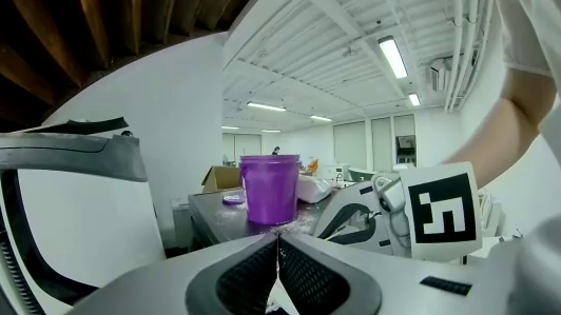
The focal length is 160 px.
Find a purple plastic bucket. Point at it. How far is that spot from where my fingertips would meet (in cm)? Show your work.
Where the fingertips would meet: pixel (285, 226), depth ≈ 11.0 cm
Purple plastic bucket: pixel (270, 190), depth ≈ 35.8 cm
Ahead = object depth - fingertip depth = 35.8 - 11.0 = 24.8 cm
Right of the fingertips ≈ -1.8 cm
Down from the fingertips ≈ 3.0 cm
Straight-line distance = √(ahead² + right² + down²) = √(24.8² + (-1.8)² + 3.0²) = 25.0 cm
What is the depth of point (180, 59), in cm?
135.1
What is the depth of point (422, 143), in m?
3.959
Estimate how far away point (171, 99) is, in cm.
136.1
